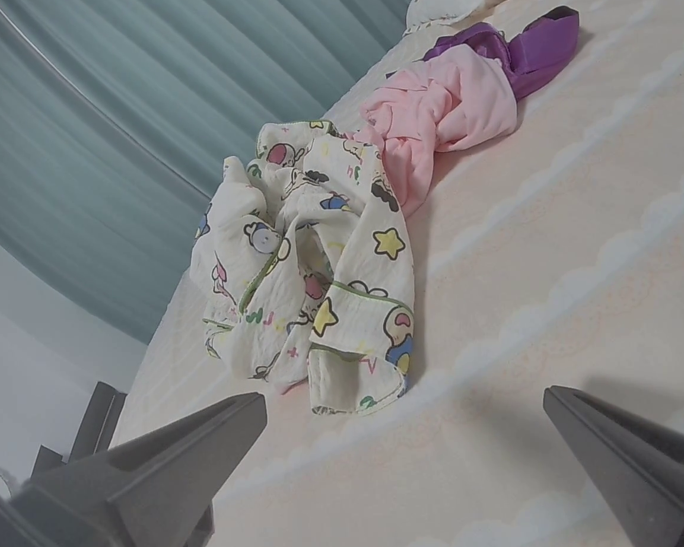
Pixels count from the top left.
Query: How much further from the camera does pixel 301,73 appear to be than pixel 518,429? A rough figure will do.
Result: 1166 mm.
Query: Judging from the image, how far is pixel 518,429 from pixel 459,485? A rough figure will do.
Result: 36 mm.
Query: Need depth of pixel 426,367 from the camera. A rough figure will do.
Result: 161 mm.
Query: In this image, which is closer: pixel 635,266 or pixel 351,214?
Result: Pixel 635,266.
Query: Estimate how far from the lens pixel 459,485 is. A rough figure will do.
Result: 113 mm.
